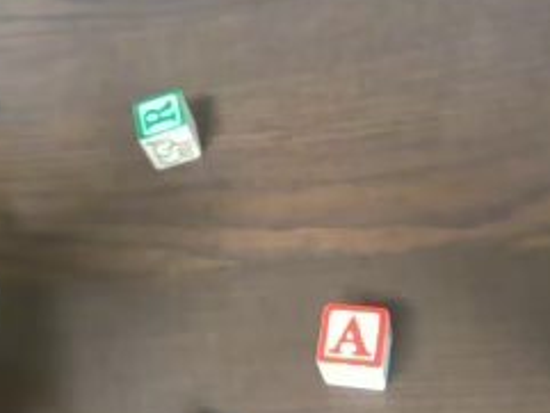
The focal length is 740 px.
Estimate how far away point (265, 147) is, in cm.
43.5
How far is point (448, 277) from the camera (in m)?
0.372
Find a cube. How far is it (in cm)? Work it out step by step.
Location: (352, 352)
Edge pixels: (350, 387), (358, 305)
Span in the image = √((358 - 350)² + (387 - 305)²) = 82 px
True span ≈ 3.9 cm
Distance = focal length · true span / span in the image = 740 · 3.9 / 82 = 35.2 cm
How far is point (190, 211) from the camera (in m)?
0.431
